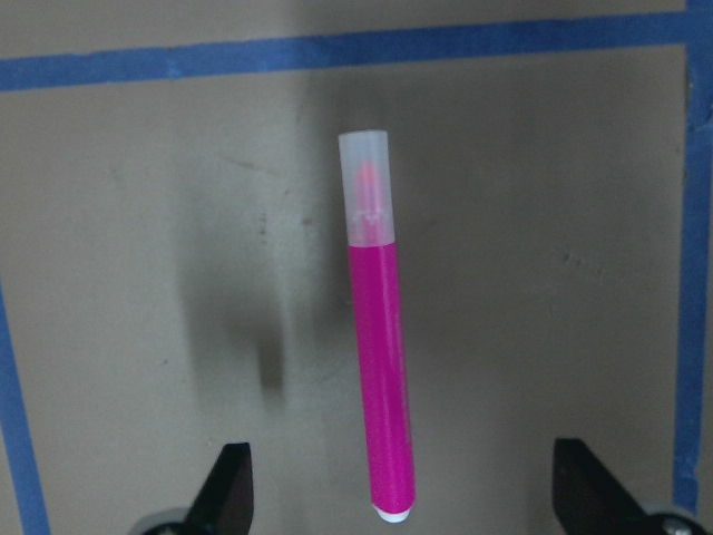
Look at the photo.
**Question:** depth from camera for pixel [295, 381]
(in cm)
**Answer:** 18.2 cm

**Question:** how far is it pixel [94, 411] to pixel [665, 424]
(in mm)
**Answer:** 205 mm

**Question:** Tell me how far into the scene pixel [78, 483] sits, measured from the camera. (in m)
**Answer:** 0.186 m

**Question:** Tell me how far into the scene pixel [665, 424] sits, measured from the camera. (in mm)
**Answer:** 188 mm

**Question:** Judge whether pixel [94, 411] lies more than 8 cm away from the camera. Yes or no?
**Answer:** Yes

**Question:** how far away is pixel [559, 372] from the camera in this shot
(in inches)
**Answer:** 7.2 in

